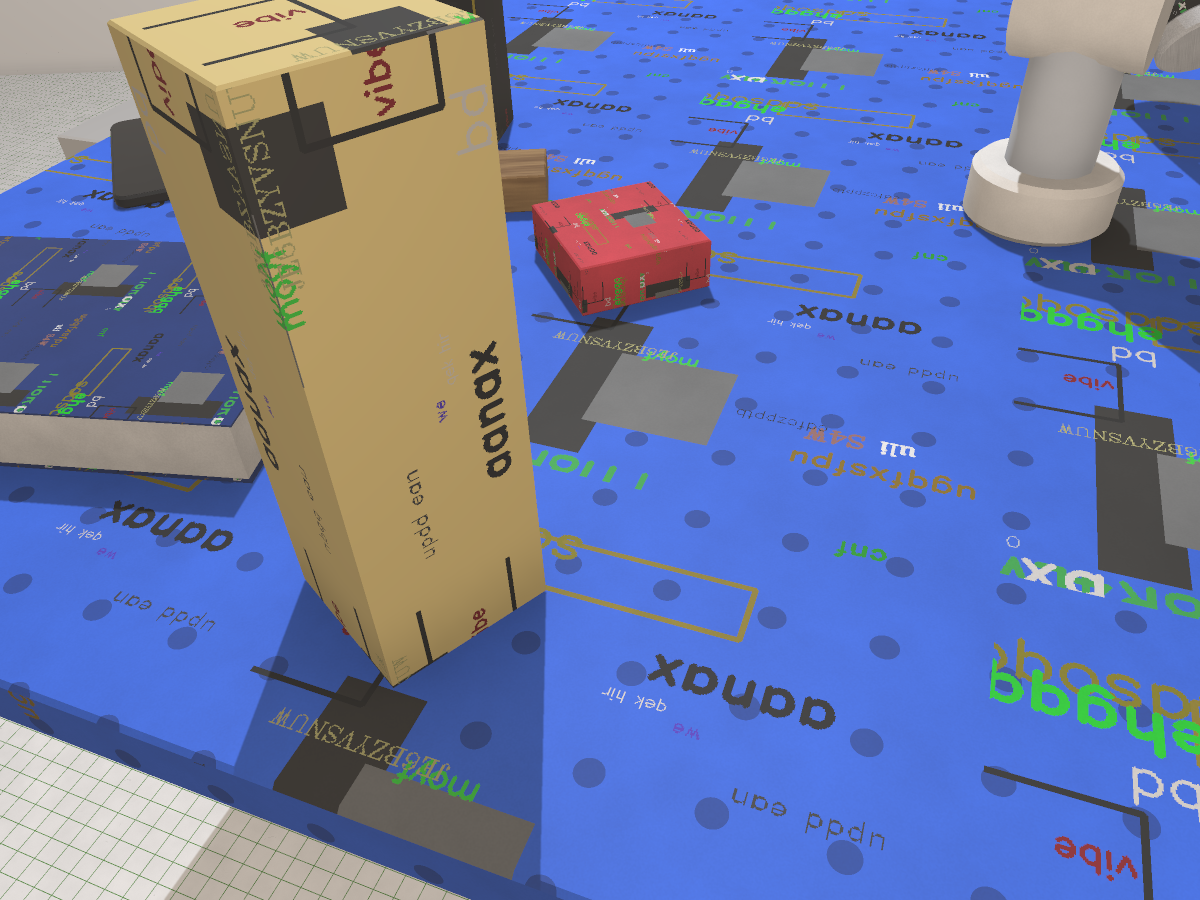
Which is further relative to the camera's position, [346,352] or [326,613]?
[326,613]

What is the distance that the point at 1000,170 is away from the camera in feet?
1.785

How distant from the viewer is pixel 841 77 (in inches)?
30.17

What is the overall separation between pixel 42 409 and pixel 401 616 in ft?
0.689

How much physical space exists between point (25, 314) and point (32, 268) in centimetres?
5.0

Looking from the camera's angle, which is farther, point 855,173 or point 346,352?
point 855,173

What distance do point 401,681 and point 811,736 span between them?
0.141 metres

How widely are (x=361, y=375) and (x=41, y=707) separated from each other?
19.2 cm

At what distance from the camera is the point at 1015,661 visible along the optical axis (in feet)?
1.072

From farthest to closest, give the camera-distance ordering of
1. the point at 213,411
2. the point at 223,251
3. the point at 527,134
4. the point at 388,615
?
the point at 527,134
the point at 213,411
the point at 388,615
the point at 223,251

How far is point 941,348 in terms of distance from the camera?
1.546ft

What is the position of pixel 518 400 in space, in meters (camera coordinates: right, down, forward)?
(-0.026, -0.016, 0.297)

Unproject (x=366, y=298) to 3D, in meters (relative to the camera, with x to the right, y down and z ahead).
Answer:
(-0.060, -0.039, 0.241)

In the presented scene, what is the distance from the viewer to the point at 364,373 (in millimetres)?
252

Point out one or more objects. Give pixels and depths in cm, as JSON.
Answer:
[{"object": "box", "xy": [358, 294], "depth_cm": 23.9}]

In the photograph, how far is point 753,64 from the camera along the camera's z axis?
79.7 cm

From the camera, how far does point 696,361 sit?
0.470m

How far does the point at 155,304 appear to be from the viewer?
1.532 feet
